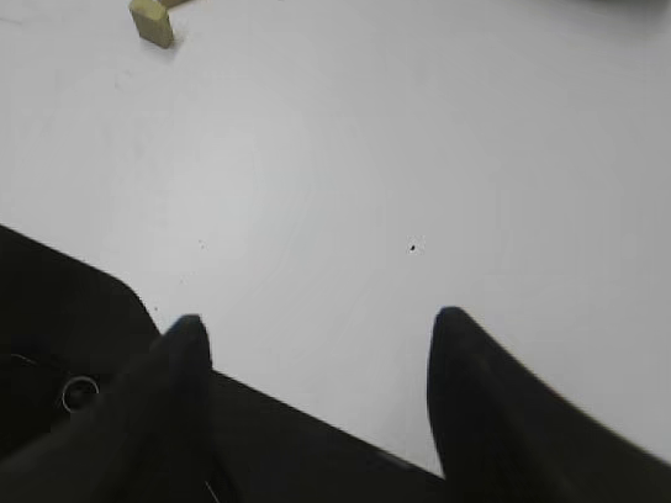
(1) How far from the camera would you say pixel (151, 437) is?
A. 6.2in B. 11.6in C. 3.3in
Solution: C
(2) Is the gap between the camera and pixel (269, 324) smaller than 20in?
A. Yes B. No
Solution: A
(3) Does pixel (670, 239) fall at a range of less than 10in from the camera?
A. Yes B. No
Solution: B
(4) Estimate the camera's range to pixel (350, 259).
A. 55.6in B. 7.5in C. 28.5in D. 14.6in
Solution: D
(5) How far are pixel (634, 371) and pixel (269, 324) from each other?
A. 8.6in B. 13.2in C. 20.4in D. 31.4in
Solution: A
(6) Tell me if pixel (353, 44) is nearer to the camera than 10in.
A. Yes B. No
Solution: B
